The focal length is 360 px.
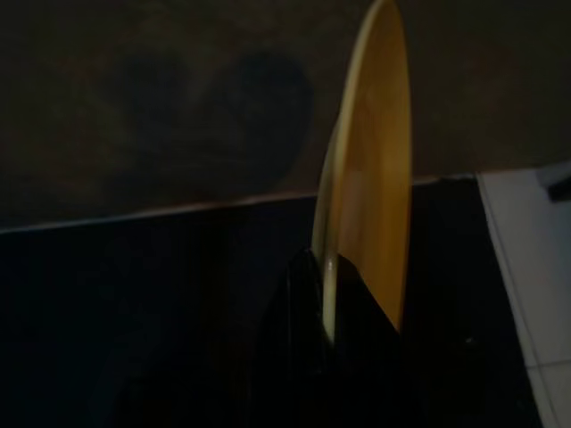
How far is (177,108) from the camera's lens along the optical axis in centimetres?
38.4

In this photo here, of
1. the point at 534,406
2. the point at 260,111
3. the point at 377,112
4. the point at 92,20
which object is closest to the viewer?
the point at 377,112

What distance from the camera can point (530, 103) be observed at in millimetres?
427

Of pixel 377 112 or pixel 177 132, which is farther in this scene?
pixel 177 132

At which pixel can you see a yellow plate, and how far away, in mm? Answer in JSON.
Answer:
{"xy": [375, 169], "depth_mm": 198}

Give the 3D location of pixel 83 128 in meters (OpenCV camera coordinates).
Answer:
(-0.231, -0.094, 0.410)

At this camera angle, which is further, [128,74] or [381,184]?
[128,74]

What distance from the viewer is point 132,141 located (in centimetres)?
44.8

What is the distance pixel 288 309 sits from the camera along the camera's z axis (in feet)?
0.261

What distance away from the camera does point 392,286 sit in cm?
22.8

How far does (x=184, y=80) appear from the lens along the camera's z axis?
0.341m

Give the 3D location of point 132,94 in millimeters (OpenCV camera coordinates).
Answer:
(-151, -116, 355)

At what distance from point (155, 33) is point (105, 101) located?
0.386 feet

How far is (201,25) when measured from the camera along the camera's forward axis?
0.278 meters

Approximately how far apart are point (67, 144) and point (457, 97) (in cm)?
46.8

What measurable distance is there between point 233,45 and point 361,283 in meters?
0.272

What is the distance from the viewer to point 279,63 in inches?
12.87

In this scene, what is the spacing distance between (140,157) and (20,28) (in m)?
0.234
